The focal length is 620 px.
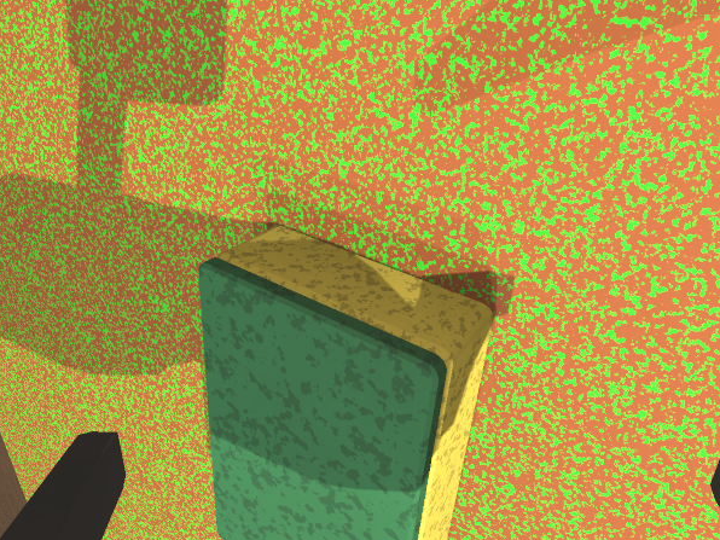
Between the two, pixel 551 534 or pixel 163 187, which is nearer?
pixel 551 534

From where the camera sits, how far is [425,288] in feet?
0.528

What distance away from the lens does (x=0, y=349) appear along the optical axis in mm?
359

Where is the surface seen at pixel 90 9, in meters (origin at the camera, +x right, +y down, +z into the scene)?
(-0.087, -0.084, 0.200)

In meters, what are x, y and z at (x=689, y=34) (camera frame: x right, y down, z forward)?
(0.060, -0.043, 0.111)

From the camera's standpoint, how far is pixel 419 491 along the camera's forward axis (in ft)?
0.499

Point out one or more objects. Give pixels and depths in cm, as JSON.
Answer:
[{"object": "sponge", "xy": [335, 398], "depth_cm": 15.5}]

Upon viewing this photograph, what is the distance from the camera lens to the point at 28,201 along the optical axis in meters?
0.272

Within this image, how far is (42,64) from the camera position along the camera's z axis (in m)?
0.226

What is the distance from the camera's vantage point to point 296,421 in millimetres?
168

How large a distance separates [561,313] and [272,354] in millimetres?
73

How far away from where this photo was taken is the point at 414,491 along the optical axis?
152mm

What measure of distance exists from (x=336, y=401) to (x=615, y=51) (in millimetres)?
100

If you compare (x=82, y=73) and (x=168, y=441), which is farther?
(x=168, y=441)

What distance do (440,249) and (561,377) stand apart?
0.144 ft

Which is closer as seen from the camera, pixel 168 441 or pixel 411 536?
pixel 411 536

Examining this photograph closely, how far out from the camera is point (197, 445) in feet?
0.893

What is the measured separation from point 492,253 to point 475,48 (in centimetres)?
4.8
